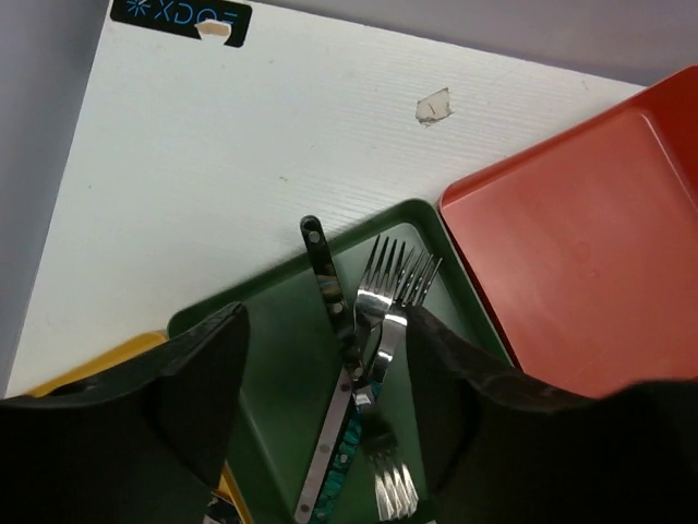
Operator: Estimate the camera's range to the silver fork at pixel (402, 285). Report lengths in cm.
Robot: In this image, the depth of the silver fork at pixel (402, 285) is roughly 30.5 cm.
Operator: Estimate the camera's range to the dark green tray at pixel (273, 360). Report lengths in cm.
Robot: In this image, the depth of the dark green tray at pixel (273, 360) is roughly 31.5 cm.
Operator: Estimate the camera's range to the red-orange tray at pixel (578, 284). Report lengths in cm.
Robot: In this image, the depth of the red-orange tray at pixel (578, 284) is roughly 30.3 cm.
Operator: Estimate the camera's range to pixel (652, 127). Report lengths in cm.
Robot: In this image, the depth of pixel (652, 127) is roughly 30.3 cm.
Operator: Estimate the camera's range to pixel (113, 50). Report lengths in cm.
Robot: In this image, the depth of pixel (113, 50) is roughly 33.4 cm.
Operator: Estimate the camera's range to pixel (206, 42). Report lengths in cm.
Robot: In this image, the depth of pixel (206, 42) is roughly 33.0 cm.
